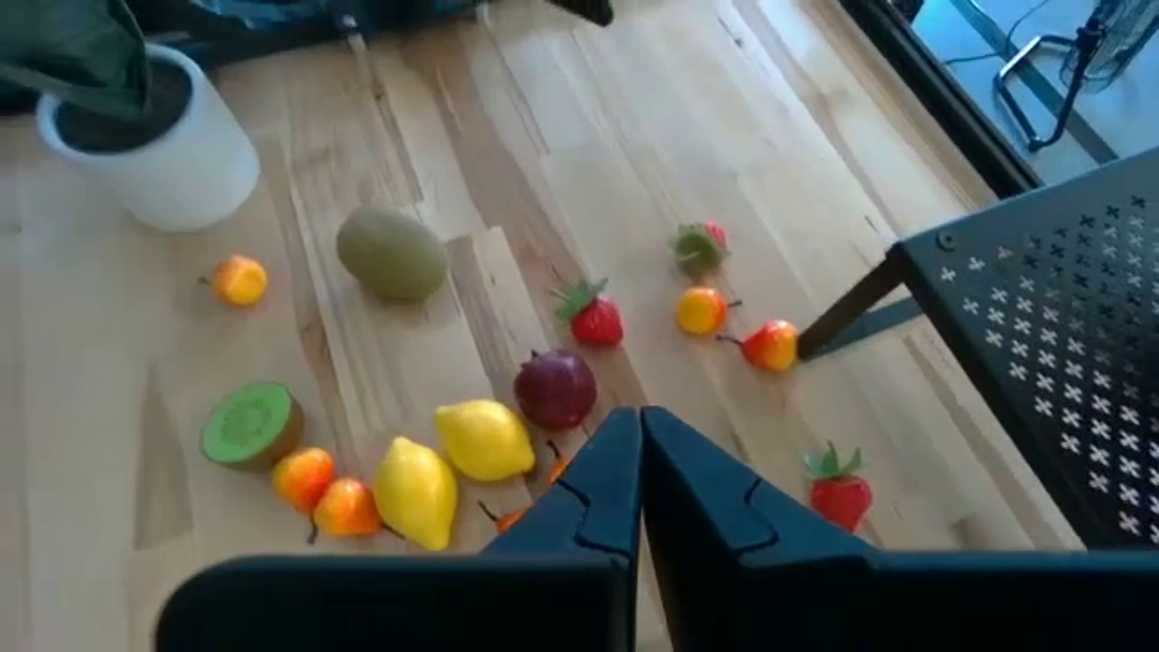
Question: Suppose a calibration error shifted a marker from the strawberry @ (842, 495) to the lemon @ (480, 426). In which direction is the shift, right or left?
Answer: left

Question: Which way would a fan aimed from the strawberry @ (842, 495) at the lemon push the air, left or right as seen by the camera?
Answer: left

